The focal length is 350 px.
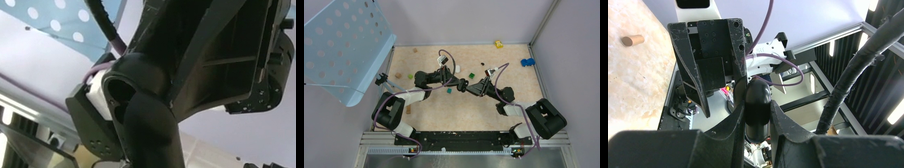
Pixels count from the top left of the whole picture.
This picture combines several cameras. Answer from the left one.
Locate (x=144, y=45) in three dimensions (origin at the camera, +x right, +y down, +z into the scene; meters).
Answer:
(-0.001, -0.018, 0.176)

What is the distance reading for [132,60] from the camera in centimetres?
15.2

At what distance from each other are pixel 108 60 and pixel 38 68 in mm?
469

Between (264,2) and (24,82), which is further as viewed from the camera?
(24,82)

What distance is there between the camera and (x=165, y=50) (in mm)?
187

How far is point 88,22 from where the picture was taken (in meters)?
0.590

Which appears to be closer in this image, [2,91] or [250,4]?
[250,4]

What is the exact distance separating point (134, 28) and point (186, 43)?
0.584 metres

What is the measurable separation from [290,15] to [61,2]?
0.355 metres

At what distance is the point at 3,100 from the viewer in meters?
0.941

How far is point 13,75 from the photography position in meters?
0.946

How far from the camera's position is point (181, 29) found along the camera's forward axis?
198 mm

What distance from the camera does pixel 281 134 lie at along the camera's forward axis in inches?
30.14

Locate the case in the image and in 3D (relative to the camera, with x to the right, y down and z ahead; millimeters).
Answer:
[150, 134], at (1, 19, 135)

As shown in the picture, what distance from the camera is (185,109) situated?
165mm

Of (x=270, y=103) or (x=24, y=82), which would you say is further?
(x=24, y=82)

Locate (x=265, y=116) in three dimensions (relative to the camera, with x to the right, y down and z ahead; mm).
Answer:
(265, 73, 762)

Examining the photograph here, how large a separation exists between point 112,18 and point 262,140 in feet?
1.477
